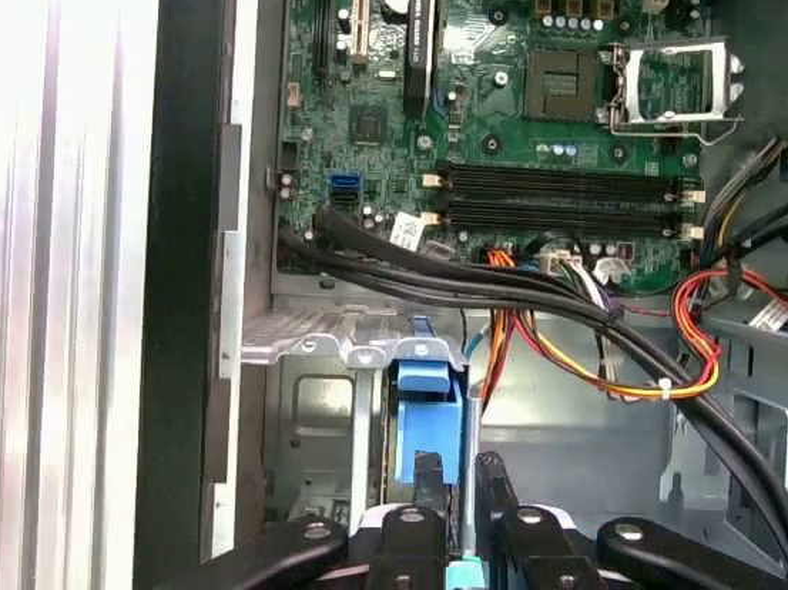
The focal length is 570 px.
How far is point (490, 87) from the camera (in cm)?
32.5
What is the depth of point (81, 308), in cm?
32.8
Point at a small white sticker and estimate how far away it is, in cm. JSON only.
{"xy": [408, 227], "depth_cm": 25.4}
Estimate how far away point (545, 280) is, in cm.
27.2
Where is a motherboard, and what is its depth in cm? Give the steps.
Position in the image: (459, 111)
Edges: (284, 88), (711, 99)
Size in the image = √((711 − 284)² + (99 − 88)²) = 427 px
Real size ≈ 24.3 cm
Distance = focal length × real size ÷ size in the image = 570 × 24.3 ÷ 427 = 32.4 cm
